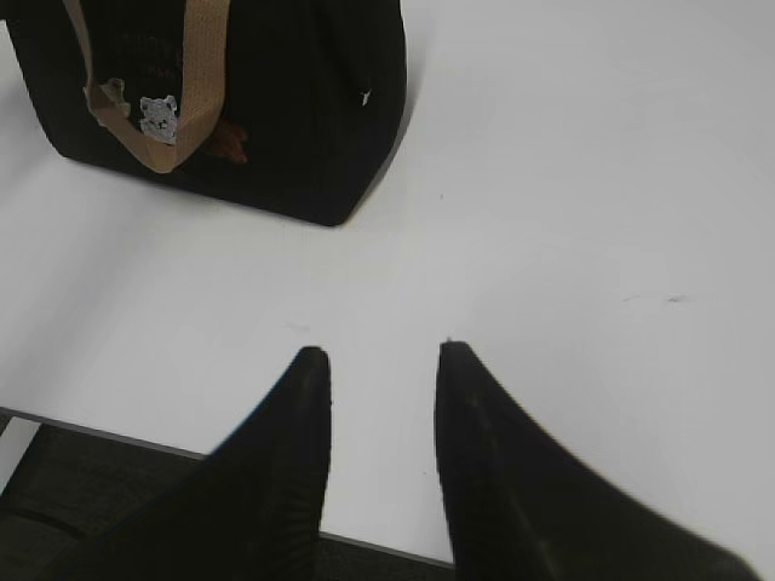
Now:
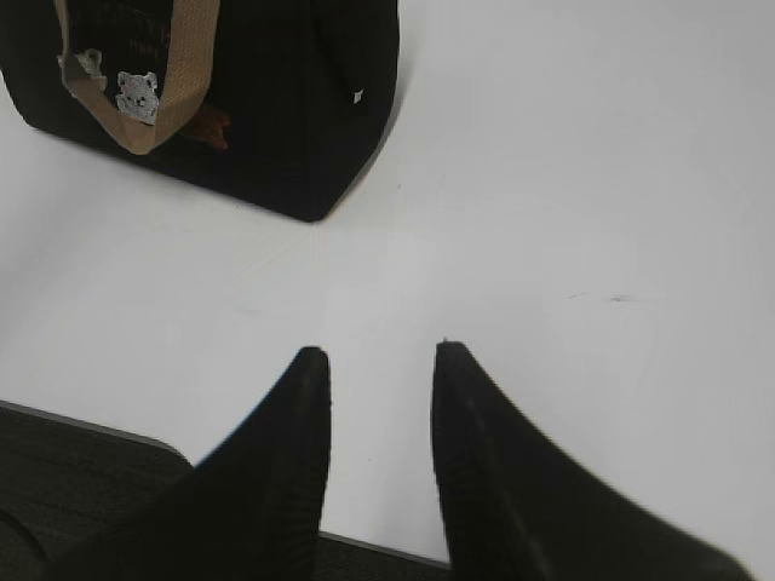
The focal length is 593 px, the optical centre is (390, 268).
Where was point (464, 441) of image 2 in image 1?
on the gripper
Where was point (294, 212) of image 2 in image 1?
[316, 218]
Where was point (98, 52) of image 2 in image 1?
[121, 81]
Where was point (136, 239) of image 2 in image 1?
[167, 256]
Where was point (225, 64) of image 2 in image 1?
[238, 81]
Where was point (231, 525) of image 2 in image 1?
on the gripper
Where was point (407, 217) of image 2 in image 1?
[426, 215]
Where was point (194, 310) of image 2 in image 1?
[225, 320]
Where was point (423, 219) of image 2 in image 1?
[442, 216]
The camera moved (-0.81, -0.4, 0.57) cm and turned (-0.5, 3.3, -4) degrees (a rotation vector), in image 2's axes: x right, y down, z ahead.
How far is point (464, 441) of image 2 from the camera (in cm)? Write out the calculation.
Match in image 1: it moves with the camera, so can't triangulate
Depth by eye ≈ 9.2 cm
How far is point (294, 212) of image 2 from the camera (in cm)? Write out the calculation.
Match in image 1: (316, 218)
Lens distortion: small
Corrected for the turn = (316, 218) rotated by (0.5, -3.3, 4) degrees = (285, 206)
Disparity in x = 285 - 294 = -9 px, too small to triangulate
Depth by eye ≈ 41.3 cm
